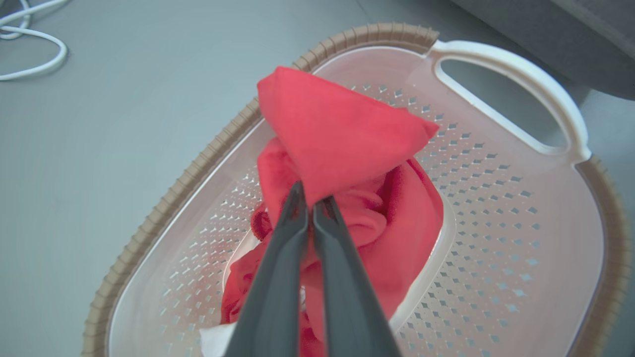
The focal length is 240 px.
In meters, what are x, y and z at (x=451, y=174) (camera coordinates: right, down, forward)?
(0.128, 0.003, 0.232)

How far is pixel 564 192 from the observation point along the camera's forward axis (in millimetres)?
150

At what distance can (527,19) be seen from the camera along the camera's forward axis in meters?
0.226

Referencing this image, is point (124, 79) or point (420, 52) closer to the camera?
point (420, 52)

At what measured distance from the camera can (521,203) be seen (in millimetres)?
182

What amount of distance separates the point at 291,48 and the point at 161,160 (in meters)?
0.225

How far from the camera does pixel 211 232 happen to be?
0.664 ft

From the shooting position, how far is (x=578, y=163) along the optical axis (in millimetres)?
137

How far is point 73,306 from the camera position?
0.895ft

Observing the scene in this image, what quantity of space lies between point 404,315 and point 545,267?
13.8 cm

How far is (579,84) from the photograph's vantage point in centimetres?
26.8

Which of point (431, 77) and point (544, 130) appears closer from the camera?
point (431, 77)

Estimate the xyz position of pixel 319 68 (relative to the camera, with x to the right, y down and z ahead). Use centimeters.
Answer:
(0.1, -6.8, 15.9)

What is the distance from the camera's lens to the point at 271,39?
1.080ft

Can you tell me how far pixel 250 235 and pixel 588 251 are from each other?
270 mm

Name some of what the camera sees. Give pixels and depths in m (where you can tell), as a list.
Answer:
- cream perforated plastic basket (387, 30): 0.147 m
- red fabric clothing (342, 134)

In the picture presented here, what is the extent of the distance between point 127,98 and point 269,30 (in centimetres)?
21.3

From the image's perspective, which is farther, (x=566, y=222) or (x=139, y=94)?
(x=139, y=94)
